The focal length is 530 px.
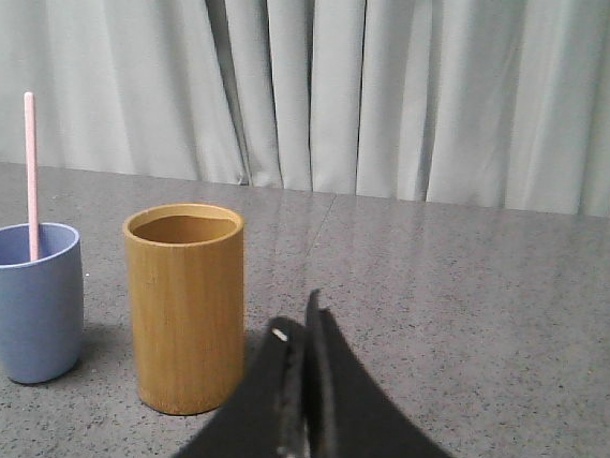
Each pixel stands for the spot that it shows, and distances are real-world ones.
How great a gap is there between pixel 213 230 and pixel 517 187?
21.62 inches

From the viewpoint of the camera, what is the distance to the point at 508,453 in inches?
14.05

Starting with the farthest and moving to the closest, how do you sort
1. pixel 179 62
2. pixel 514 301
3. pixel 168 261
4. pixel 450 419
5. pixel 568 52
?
1. pixel 179 62
2. pixel 568 52
3. pixel 514 301
4. pixel 450 419
5. pixel 168 261

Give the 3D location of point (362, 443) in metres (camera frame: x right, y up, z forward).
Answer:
(0.007, -0.027, 0.069)

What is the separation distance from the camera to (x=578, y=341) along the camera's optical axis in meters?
0.479

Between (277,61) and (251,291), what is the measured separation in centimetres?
39.5

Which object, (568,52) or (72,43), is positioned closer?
(568,52)

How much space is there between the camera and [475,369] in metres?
0.437

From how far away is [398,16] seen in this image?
725 mm

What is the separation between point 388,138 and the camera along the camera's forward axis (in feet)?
2.615

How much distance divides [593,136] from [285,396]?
791 mm

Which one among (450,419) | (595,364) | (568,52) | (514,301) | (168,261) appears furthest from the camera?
(568,52)

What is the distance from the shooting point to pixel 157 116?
85.5 cm

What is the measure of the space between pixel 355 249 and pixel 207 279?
0.327m

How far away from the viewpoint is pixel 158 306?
1.133 feet

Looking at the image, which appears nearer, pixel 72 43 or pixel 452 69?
pixel 452 69

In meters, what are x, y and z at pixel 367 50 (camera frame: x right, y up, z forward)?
(0.088, 0.253, 0.748)

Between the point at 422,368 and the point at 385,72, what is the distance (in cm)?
46.3

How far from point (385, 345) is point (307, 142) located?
17.35 inches

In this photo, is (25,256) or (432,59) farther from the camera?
(432,59)

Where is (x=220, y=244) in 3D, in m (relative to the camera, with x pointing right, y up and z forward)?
(-0.055, -0.010, 0.343)

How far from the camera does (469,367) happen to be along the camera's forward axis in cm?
44.0

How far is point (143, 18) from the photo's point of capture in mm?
792
